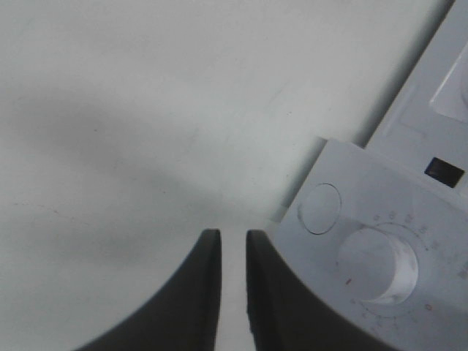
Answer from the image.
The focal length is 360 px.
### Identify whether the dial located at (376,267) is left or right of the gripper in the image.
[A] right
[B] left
[A] right

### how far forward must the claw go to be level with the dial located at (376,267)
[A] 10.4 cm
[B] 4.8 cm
[B] 4.8 cm

